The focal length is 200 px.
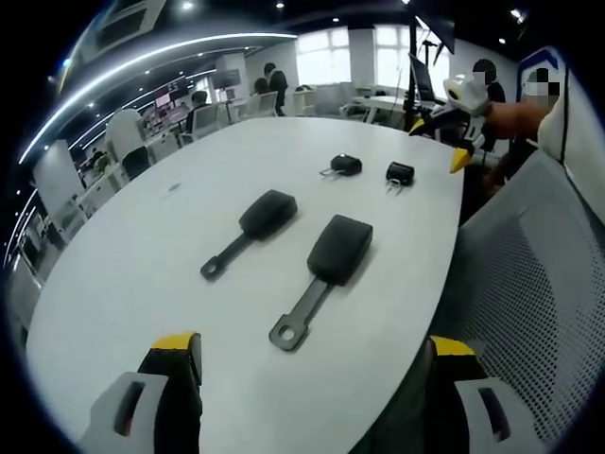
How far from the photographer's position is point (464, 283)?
0.604ft

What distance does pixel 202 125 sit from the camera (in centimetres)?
158.4

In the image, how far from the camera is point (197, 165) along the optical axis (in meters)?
0.489

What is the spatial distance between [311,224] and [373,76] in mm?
4353

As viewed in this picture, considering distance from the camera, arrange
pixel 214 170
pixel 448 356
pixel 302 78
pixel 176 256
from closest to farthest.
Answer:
pixel 448 356
pixel 176 256
pixel 214 170
pixel 302 78

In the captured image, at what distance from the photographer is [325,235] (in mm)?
215

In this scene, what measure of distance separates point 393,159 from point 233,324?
0.450 m

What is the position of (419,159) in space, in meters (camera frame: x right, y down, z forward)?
(0.270, -0.204, 0.420)

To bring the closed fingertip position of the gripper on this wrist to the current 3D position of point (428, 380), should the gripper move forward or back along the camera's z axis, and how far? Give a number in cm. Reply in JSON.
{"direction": "back", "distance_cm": 5.4}

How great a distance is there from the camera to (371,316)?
0.578 feet

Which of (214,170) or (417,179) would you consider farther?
(214,170)

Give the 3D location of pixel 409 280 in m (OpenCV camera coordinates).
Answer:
(0.108, 0.043, 0.199)

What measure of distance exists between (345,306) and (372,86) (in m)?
4.433

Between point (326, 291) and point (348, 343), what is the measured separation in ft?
0.192

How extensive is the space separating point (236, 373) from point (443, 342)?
0.163 m

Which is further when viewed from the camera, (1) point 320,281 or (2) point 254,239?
(2) point 254,239

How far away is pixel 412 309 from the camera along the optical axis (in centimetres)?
17.5

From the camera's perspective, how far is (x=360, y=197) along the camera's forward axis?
30.9cm

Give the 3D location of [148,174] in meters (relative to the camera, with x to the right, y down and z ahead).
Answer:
(-0.623, -0.256, 0.556)

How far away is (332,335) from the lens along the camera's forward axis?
16.7 centimetres

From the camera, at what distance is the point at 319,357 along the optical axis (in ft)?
0.502

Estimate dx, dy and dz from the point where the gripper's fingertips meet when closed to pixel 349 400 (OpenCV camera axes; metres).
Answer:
(0.028, 0.071, 0.008)

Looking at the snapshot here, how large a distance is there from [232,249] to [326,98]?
10.785 feet

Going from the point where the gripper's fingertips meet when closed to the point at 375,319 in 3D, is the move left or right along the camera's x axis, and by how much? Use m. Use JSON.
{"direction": "right", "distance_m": 0.058}

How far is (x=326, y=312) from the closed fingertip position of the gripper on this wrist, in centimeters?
7.0

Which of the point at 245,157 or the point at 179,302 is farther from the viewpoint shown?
the point at 245,157

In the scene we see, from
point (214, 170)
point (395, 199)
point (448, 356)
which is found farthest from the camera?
point (214, 170)
